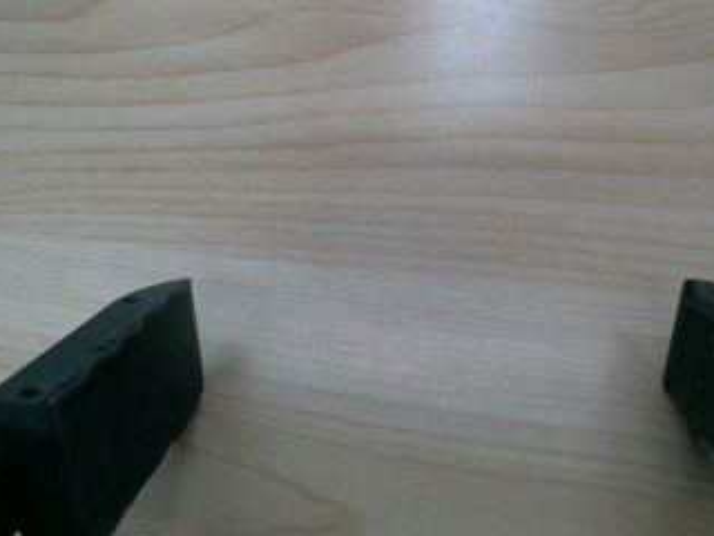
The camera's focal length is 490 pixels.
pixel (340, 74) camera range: 5.4in
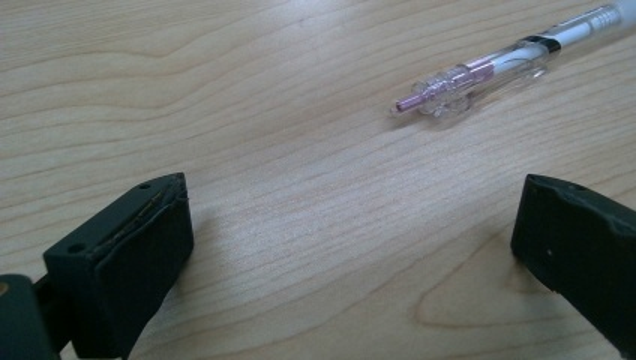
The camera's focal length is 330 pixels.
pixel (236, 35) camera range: 5.1in
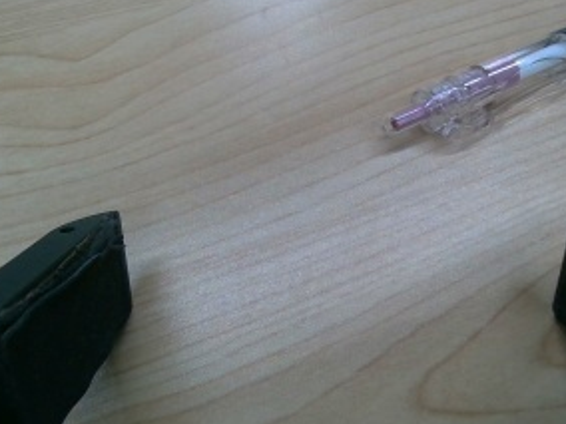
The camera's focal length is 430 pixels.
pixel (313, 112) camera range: 4.6in
